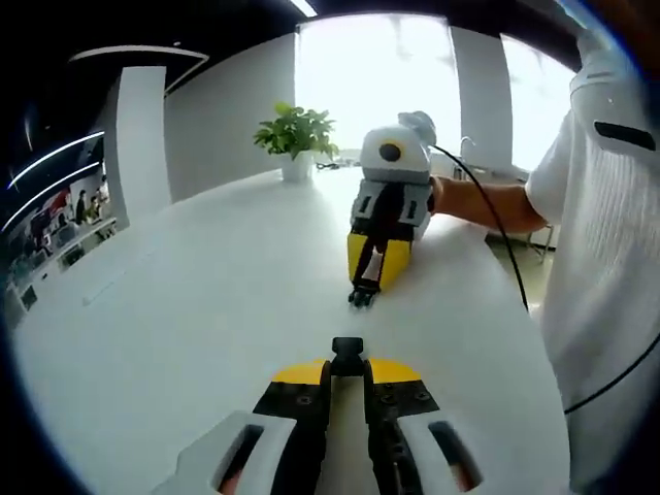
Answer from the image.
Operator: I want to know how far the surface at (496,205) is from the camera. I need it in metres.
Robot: That's 0.281 m.
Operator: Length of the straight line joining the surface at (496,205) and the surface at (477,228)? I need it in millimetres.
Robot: Approximately 61 mm.
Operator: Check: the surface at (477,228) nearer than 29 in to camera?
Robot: yes
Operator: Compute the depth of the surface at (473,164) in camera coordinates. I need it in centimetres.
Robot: 175.8 cm, roughly.
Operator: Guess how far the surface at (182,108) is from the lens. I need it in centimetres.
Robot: It's roughly 175.8 cm from the lens.
